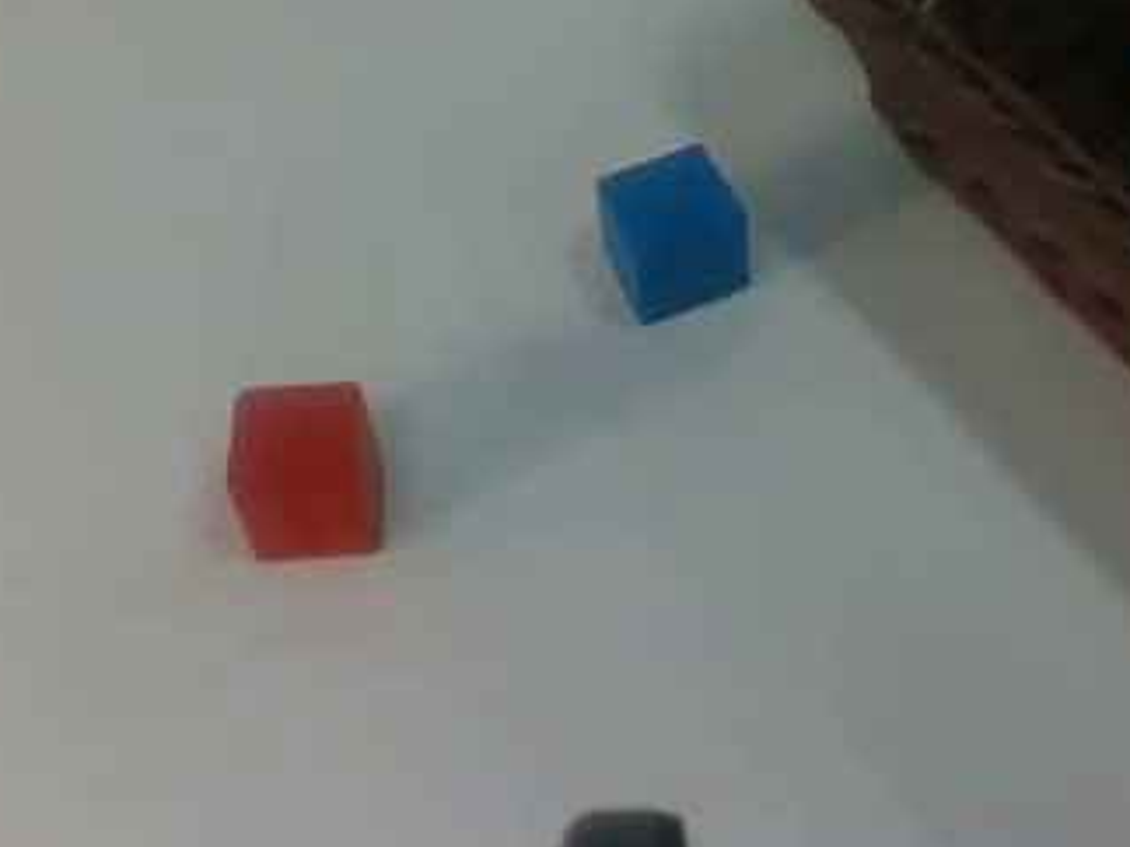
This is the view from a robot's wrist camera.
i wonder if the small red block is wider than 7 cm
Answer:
nope
